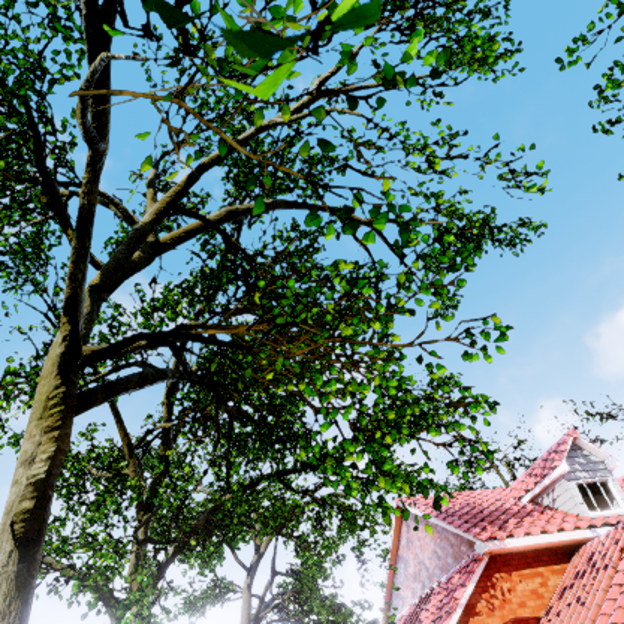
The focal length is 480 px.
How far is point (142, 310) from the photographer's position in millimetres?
13244

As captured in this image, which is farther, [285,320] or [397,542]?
[397,542]

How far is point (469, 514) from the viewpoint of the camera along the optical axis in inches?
661

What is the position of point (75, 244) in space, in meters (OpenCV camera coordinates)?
(-2.73, -0.80, 5.51)

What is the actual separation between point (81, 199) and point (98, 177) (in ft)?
1.03

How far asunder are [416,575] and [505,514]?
4877mm

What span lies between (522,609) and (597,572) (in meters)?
2.40

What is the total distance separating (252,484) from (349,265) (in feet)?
34.3

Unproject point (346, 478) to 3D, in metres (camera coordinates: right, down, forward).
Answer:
(0.45, 2.12, 6.39)

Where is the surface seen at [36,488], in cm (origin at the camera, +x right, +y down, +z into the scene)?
(-308, 195, 556)

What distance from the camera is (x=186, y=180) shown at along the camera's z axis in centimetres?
872

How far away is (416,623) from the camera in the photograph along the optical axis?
15809mm

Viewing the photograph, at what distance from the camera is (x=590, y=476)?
53.8 ft

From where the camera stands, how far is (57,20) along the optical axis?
6.82 meters

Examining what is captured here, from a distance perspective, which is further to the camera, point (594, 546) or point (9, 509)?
point (594, 546)

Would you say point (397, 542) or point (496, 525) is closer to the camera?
point (496, 525)

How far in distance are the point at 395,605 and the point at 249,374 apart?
63.4ft

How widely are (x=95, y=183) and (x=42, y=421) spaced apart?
3092 mm

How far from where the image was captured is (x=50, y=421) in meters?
5.77

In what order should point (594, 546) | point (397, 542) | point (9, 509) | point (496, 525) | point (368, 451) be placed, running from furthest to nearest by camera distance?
point (397, 542) → point (496, 525) → point (594, 546) → point (368, 451) → point (9, 509)

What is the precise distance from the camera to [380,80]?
3.52 metres

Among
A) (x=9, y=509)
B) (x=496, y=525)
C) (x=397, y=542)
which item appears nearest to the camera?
(x=9, y=509)

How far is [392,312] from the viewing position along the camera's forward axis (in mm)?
6120
